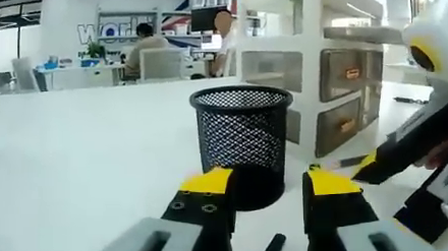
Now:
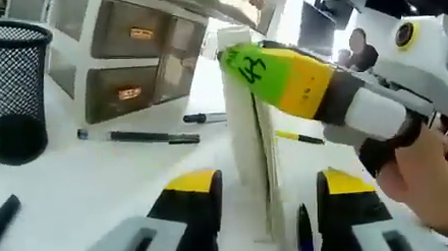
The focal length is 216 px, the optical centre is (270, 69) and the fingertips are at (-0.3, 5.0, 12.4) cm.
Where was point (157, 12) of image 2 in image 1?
[355, 52]
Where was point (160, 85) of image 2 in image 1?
[362, 114]
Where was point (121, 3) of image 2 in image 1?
[335, 52]
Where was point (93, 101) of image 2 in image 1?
[321, 138]
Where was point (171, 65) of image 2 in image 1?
[367, 94]
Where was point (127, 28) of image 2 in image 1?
[343, 72]
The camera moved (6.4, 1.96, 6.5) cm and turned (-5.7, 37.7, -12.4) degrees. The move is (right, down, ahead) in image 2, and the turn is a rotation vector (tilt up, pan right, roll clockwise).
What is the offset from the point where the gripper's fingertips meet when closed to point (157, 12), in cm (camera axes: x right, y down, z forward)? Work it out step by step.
Match in image 1: (355, 52)
Lens distortion: too large to triangulate
Depth by eye: about 22.3 cm
Right of the camera: about -13.3 cm
Down from the camera: about -6.8 cm
Offset = (right, down, depth) - fingertips = (-13.3, -6.8, 22.3) - (-0.3, 5.0, 12.4) = (-13.0, -11.8, 9.9) cm
If I closed now, would that point be between the fingertips? no
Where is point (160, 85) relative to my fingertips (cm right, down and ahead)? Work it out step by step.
Match in image 1: (362, 114)
Lens distortion: too large to triangulate
Depth by eye: about 27.6 cm
Right of the camera: about -15.5 cm
Down from the camera: about 2.3 cm
Offset = (right, down, depth) - fingertips = (-15.5, 2.3, 27.6) - (-0.3, 5.0, 12.4) = (-15.2, -2.7, 15.2) cm
If I closed now, would that point be between the fingertips? no
